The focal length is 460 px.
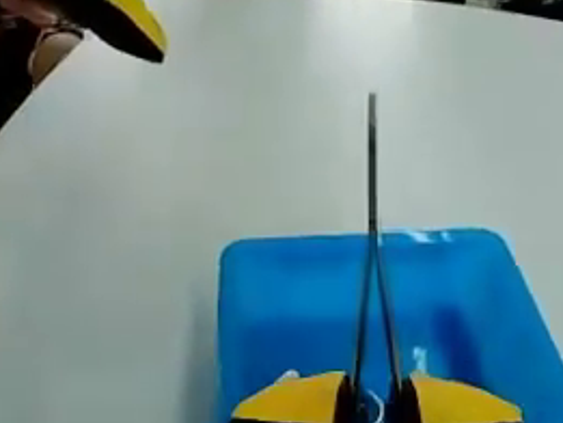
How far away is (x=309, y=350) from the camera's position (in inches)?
8.03

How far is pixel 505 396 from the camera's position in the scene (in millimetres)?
166

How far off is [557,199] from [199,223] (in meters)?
0.243

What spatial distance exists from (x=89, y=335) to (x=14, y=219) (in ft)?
0.375

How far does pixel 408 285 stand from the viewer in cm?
20.4

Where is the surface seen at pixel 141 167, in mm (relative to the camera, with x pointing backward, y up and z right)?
(-309, 29, -99)

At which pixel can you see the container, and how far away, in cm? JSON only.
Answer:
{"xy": [272, 294], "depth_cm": 19.9}

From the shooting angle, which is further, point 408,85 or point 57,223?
point 408,85

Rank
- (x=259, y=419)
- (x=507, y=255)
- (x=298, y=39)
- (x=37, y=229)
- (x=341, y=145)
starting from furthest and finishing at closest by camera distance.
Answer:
(x=298, y=39) > (x=341, y=145) > (x=37, y=229) > (x=507, y=255) > (x=259, y=419)

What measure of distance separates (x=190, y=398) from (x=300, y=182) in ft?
0.518

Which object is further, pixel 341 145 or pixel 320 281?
pixel 341 145

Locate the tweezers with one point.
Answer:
[372, 251]

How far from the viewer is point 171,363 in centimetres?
20.2

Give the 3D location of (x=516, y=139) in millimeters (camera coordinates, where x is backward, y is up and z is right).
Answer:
(-337, 59, 193)

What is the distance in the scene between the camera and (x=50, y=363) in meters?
0.197

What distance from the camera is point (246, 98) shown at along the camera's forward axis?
0.379 m

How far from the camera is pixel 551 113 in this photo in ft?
1.213

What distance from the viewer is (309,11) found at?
0.550 metres

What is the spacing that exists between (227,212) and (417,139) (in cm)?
15.8
